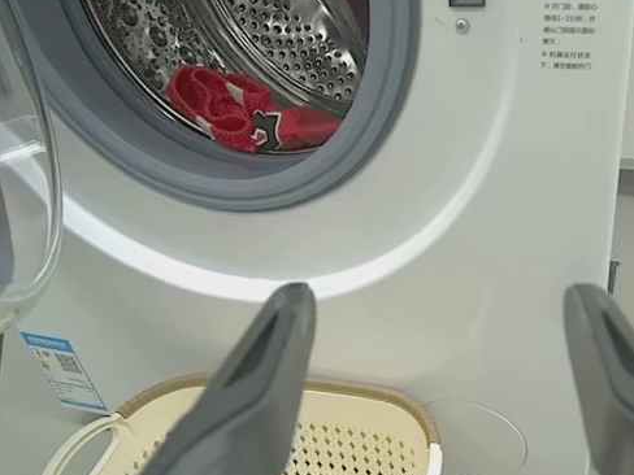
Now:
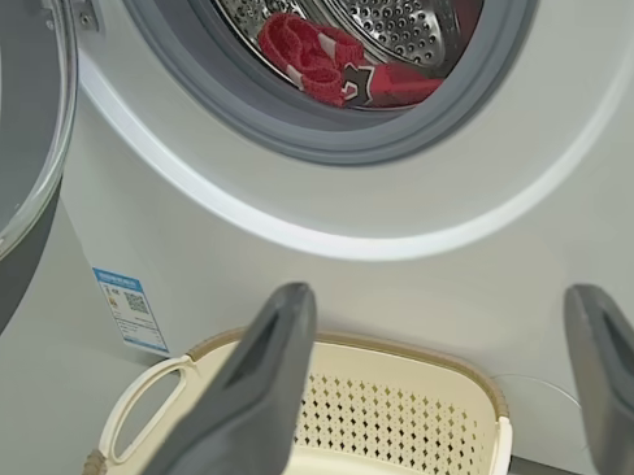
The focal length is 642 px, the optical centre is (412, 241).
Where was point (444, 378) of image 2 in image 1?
[377, 409]
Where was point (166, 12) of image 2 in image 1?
[68, 74]
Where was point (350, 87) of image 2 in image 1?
[259, 133]
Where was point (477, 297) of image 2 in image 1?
[399, 328]
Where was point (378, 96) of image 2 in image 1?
[287, 140]
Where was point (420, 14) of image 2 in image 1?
[336, 53]
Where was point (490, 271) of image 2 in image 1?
[407, 302]
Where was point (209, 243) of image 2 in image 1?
[134, 297]
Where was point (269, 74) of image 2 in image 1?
[180, 126]
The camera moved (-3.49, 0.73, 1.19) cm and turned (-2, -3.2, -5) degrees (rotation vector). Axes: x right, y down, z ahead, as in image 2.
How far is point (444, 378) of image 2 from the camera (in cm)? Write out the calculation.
Match in image 1: (377, 409)
Lens distortion: small
Corrected for the turn = (377, 409) rotated by (2, 3.2, 5) degrees = (400, 383)
Disparity in x = 400 − 444 = -44 px
Pixels from centre = 400 − 412 = -12 px
Depth = (focal length × move right − pixels from centre × move ahead) ÷ disparity = (642 × (-3.49) − (-12) × 1.19) ÷ (-44) = (-2240.58 − (-14.28)) ÷ (-44) = -2226.3 ÷ (-44) = 50.6 cm
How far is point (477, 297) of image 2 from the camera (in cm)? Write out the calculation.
Match in image 1: (399, 328)
Lens distortion: small
Corrected for the turn = (399, 328) rotated by (2, 3.2, 5) degrees = (428, 305)
Disparity in x = 428 − 477 = -49 px
Pixels from centre = 428 − 412 = 16 px
Depth = (focal length × move right − pixels from centre × move ahead) ÷ disparity = (642 × (-3.49) − 16 × 1.19) ÷ (-49) = (-2240.58 − 19.04) ÷ (-49) = -2259.62 ÷ (-49) = 46.1 cm
